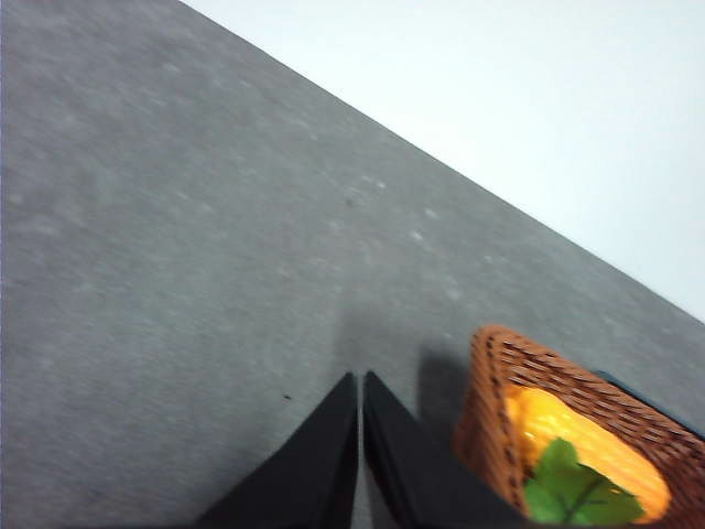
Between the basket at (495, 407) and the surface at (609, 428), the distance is fourteen centimetres.
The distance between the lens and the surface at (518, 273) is fifty-eight centimetres.
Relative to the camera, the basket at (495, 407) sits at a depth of twenty-five centimetres.
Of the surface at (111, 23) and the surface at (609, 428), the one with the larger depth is the surface at (111, 23).
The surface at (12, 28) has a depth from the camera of forty centimetres.
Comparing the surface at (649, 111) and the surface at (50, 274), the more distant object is the surface at (649, 111).
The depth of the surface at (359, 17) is sixty-six centimetres.
